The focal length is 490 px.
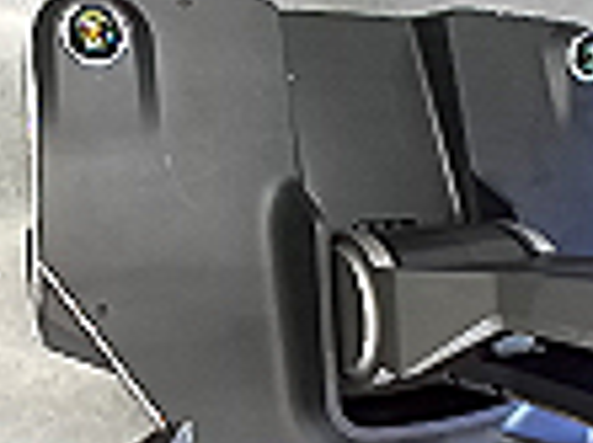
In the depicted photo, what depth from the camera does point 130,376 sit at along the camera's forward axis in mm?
379

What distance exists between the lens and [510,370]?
307 mm

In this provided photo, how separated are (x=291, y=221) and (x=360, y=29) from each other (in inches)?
10.70

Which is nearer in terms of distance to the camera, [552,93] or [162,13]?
[162,13]

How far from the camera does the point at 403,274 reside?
35.7cm

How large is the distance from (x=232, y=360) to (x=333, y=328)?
0.292ft

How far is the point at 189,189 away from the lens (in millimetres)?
422

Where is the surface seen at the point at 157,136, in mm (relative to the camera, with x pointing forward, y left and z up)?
(422, 123, 76)

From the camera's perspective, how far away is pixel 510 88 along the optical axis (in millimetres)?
568

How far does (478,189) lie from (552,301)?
269 millimetres

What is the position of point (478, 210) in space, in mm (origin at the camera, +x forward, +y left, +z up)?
(529, -190, 11)

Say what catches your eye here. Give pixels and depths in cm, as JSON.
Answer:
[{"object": "jointed bar", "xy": [435, 301], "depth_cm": 34.2}]

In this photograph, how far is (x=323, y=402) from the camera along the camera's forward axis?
410 millimetres

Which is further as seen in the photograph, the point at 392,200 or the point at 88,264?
the point at 392,200

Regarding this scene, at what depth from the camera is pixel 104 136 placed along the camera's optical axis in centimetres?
40.9

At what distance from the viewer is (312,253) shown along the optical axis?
16.24 inches

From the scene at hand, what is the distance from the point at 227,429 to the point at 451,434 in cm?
20.0

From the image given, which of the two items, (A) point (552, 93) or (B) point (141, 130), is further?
(A) point (552, 93)
